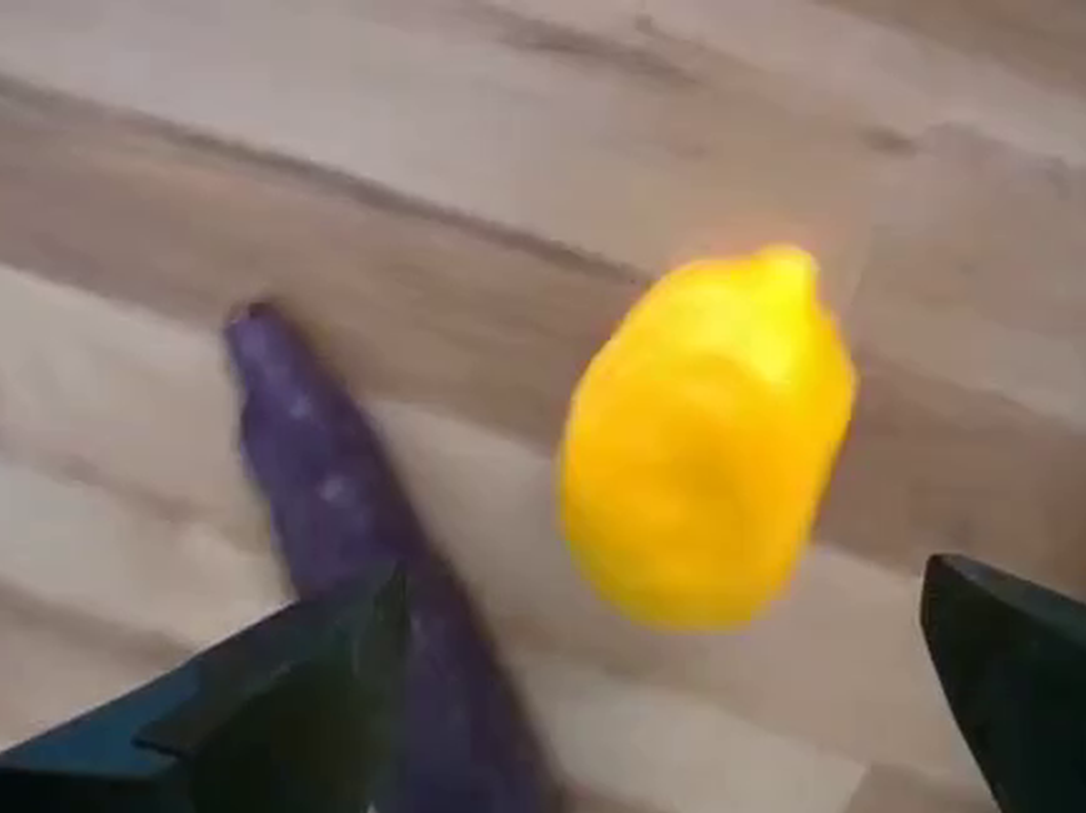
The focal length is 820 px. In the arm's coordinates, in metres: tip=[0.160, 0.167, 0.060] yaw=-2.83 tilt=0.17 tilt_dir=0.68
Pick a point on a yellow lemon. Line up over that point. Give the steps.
Yellow lemon: at (701, 464)
Spot straight below the gripper: (697, 508)
Offset right in the picture ≈ 0.000 m
Offset up in the picture ≈ 0.007 m
Picture right, in the arm's axes = (cos(yaw), sin(yaw)) = (cos(-2.83), sin(-2.83)) = (-0.952, -0.307)
Picture up, in the arm's axes = (-sin(yaw), cos(yaw)) = (0.307, -0.952)
Move = offset right × picture right + offset up × picture up = 0.000 × (-0.952, -0.307) + 0.007 × (0.307, -0.952) = (0.002, -0.007) m
Target = tip + move = (0.160, 0.167) + (0.002, -0.007) = (0.162, 0.160) m
Distance to move = √(0.002² + (-0.007)²) = 0.007 m
Lined up before moving (within 0.02 m)? 0.007 < 0.02, so yes
